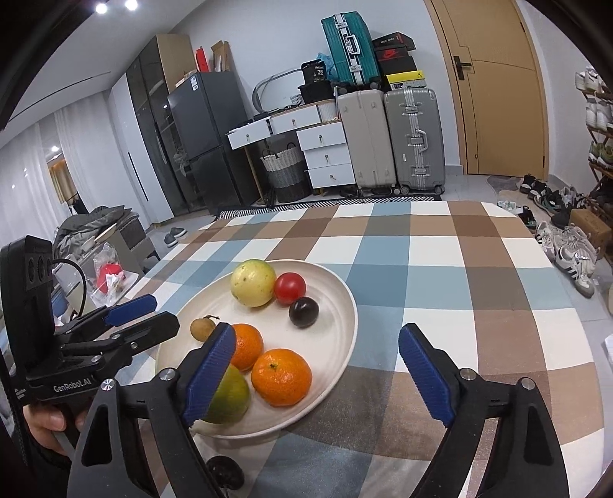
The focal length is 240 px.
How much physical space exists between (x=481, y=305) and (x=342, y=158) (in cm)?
177.6

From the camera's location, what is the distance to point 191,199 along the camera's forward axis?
2.743 meters

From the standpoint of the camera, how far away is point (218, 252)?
43.4 cm

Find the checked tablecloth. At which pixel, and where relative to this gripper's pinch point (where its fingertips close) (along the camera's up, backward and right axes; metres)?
(441,276), offset (0.023, -0.110, 0.138)

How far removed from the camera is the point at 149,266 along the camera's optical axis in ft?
5.805

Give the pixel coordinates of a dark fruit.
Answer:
[226,473]

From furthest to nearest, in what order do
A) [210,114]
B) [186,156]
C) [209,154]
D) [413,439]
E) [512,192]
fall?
[186,156] > [209,154] > [210,114] > [512,192] > [413,439]

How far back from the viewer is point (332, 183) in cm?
190.1

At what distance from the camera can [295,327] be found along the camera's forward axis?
0.230 m

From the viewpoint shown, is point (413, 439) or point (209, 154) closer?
point (413, 439)

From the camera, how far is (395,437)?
4.87 inches

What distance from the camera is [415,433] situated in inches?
4.75

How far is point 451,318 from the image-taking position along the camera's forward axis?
0.191m

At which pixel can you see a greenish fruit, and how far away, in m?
(230, 398), 0.140 m

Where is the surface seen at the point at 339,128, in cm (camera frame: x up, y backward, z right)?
(103.1, -157.0, 16.6)

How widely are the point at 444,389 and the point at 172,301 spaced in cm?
39.3

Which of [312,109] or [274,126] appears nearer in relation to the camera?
[312,109]

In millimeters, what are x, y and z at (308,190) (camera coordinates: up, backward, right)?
(701, -2140, -86)

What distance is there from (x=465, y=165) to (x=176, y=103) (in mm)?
3080

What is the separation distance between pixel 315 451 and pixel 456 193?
188.7 centimetres
